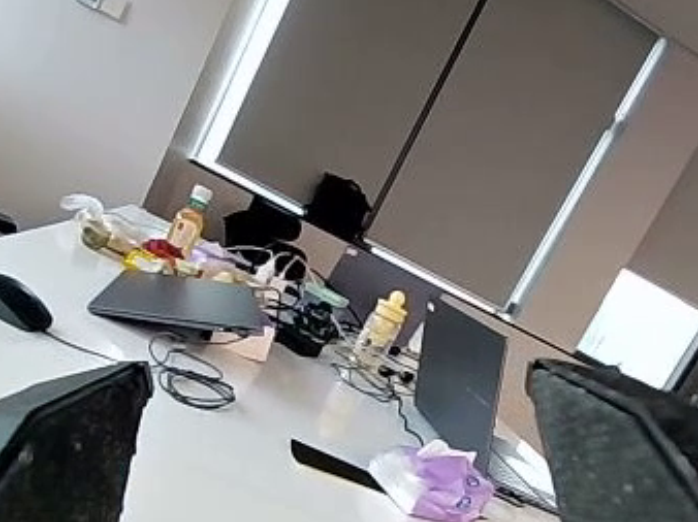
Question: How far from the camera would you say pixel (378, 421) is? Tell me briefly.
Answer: The camera sees pixel (378, 421) at a depth of 1.01 m.

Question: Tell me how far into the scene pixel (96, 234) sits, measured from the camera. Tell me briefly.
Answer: The distance from the camera to pixel (96, 234) is 1.17 m.

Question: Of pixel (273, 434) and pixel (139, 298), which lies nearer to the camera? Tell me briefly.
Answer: Between pixel (273, 434) and pixel (139, 298), the one that comes first in depth is pixel (273, 434).

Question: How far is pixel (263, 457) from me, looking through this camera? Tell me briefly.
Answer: From the viewpoint of this photo, pixel (263, 457) is 0.64 m away.

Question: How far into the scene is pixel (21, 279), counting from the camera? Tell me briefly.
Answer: Relative to the camera, pixel (21, 279) sits at a depth of 0.81 m.

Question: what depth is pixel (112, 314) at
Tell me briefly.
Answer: From the viewpoint of this photo, pixel (112, 314) is 0.83 m away.

